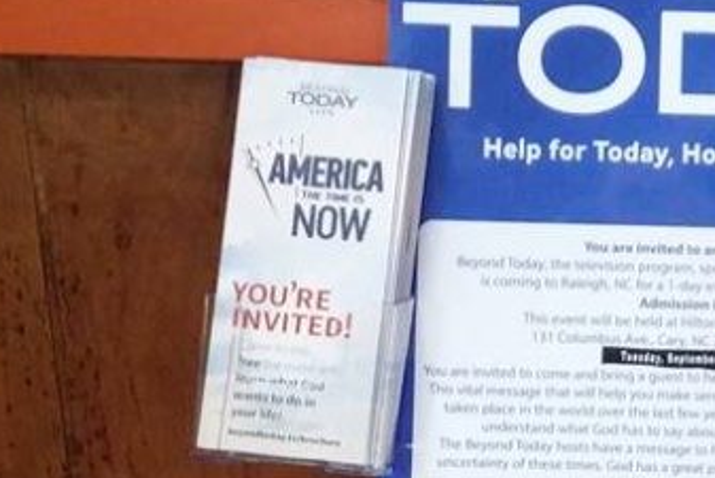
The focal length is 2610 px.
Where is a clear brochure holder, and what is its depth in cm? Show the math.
Position in the image: (302, 394)
Edge pixels: (196, 400), (399, 389)
Apparent span = sqrt((399 - 196)^2 + (400 - 389)^2) = 203 px
Real span ≈ 11.8 cm
Distance from the camera = focal length * real span / apparent span = 2610 * 11.8 / 203 = 151.7 cm
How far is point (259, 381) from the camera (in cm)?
151.5
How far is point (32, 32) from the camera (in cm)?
157.6
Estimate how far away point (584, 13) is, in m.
1.51
